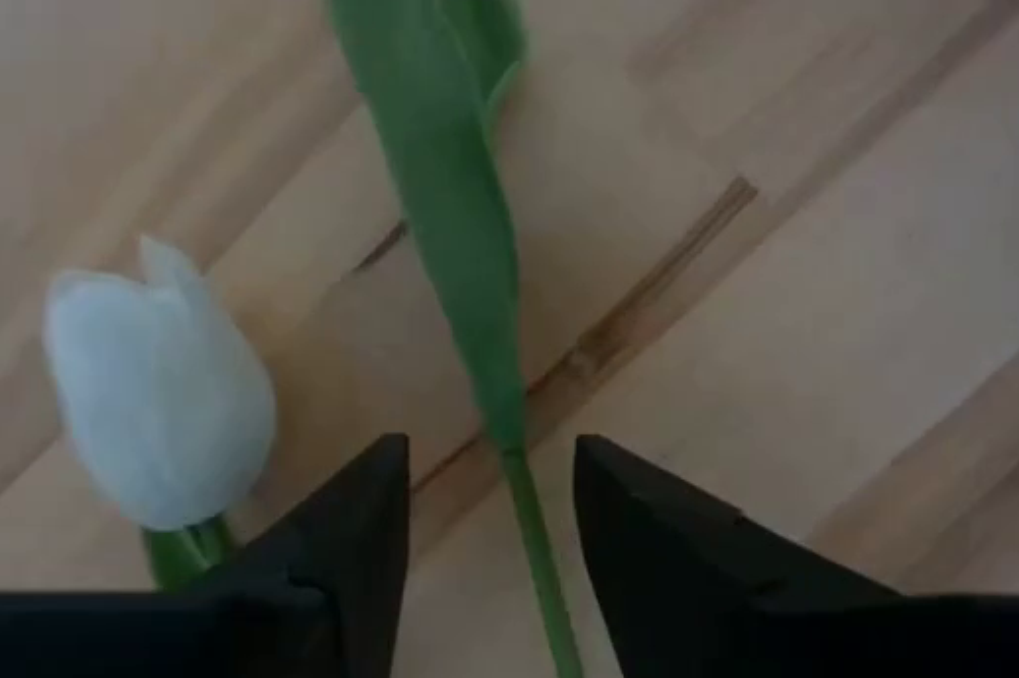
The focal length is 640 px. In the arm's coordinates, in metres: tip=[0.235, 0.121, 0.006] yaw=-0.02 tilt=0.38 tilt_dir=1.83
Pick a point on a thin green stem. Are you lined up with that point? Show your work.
Thin green stem: pixel (538, 568)
Where the gripper would land: (498, 461)
Error right in the image ≈ 0.006 m
Error up in the image ≈ -0.020 m
Image right, in the arm's axes = (cos(yaw), sin(yaw)) = (cos(-0.02), sin(-0.02)) = (1.000, -0.020)
Image up, in the arm's axes = (-sin(yaw), cos(yaw)) = (0.020, 1.000)
Move = error right · image right + error up · image up = 0.006 · (1.000, -0.020) + (-0.020) · (0.020, 1.000) = (0.006, -0.020) m
New position = tip + move = (0.235, 0.121) + (0.006, -0.020) = (0.241, 0.101) m
Length of the move = √(0.006² + (-0.020)²) = 0.021 m
Lined up (within 0.02 m)? 0.021 ≥ 0.02, so no
